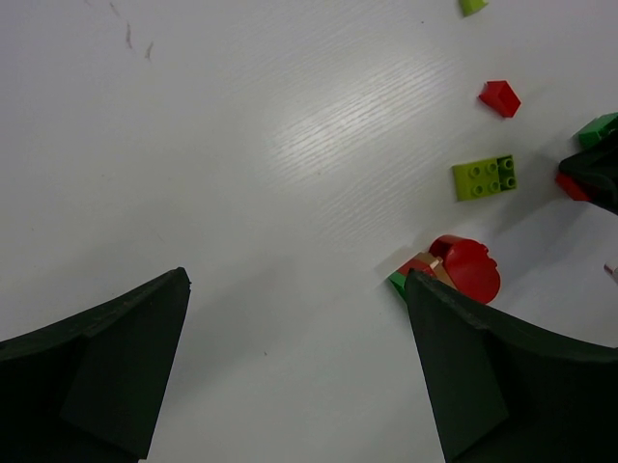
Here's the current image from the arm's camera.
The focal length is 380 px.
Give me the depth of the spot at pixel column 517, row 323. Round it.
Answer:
9 centimeters
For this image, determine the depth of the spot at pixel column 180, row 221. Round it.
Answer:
30 centimeters
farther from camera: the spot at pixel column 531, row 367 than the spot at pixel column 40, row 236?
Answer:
no
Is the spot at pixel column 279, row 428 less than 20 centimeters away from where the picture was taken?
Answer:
no
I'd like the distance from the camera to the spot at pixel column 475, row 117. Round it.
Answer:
34 centimeters
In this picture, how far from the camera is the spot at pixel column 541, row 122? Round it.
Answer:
35 centimeters
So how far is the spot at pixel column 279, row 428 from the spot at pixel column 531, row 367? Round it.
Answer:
32 centimeters
